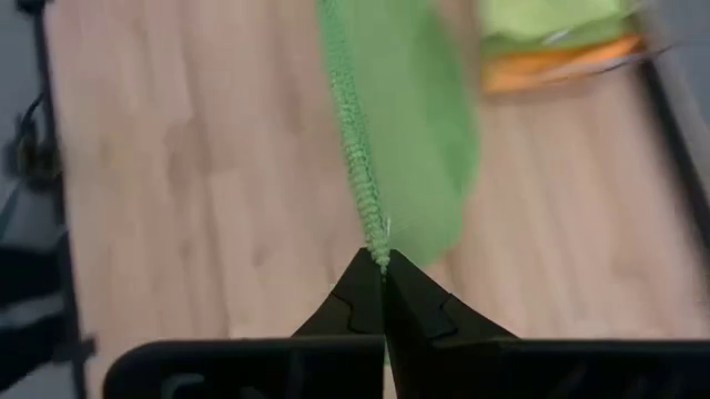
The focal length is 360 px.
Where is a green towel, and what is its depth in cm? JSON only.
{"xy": [526, 23], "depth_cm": 39.8}
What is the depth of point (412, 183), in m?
0.43
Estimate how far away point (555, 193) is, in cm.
41.8
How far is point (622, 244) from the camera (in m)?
0.41
